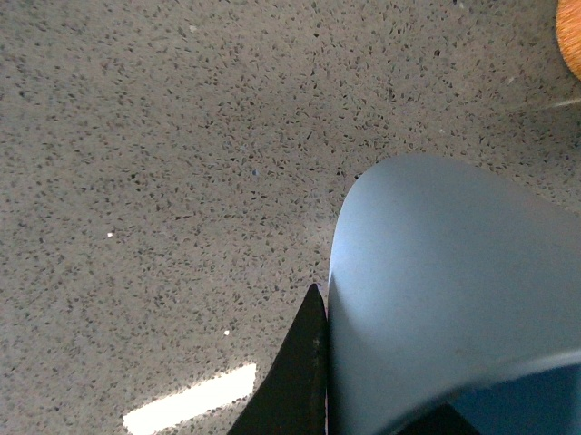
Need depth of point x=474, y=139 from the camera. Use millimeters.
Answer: 189 millimeters
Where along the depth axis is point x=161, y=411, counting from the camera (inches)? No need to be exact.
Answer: 8 inches
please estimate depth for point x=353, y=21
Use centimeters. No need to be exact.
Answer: 18 centimeters
